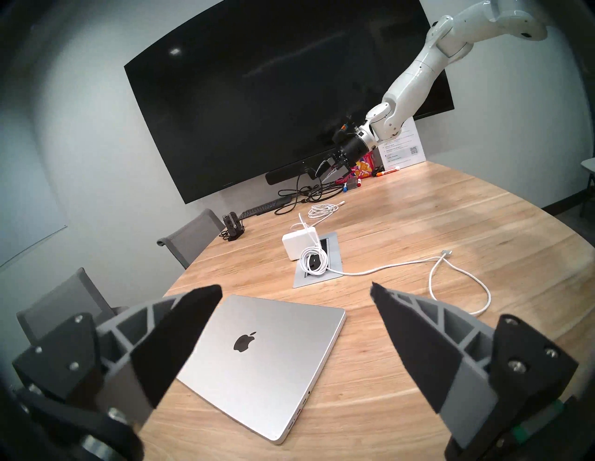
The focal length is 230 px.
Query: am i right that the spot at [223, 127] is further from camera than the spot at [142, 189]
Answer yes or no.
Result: No
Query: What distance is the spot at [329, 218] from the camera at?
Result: 0.86 metres
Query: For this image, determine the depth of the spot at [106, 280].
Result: 1.99 metres
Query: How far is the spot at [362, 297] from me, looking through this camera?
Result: 0.41 metres
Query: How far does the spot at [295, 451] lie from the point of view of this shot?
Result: 0.21 metres
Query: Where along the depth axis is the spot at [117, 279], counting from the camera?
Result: 1.99 metres
